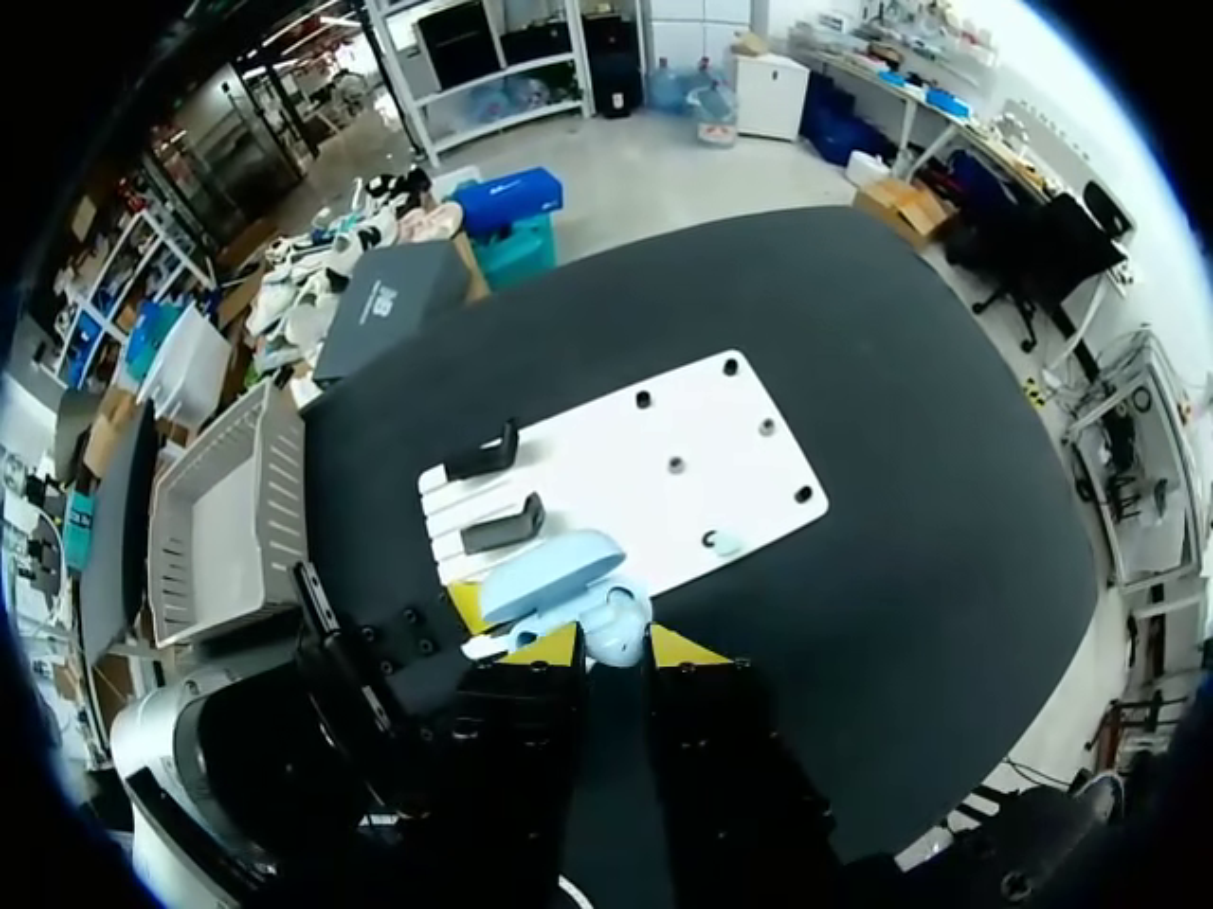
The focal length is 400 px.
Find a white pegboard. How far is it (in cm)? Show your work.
Location: (696, 463)
Edges: (581, 405), (657, 593)
Apparent size = sqrt((657 - 581)^2 + (593 - 405)^2) = 203 px
Physical size: about 15.8 cm
Distance from the camera = focal length * physical size / apparent size = 400 * 15.8 / 203 = 31.1 cm
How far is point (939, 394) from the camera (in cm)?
30.5
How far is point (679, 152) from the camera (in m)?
1.729
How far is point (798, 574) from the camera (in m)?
0.270
